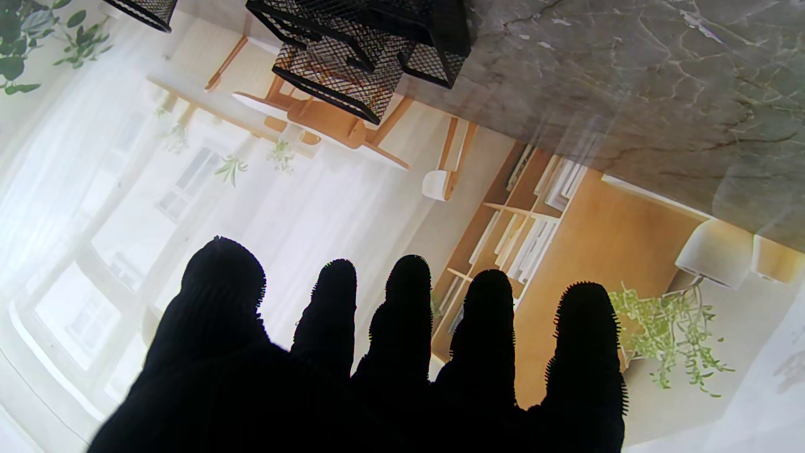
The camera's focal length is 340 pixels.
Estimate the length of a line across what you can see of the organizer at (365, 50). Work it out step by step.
Actual span ~ 17.3 cm
Edge pixels: (275, 62), (463, 62)
Span in the image = 463 - 275 = 188 px
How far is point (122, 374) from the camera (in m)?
0.584
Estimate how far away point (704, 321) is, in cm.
43.2
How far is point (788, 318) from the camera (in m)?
0.401
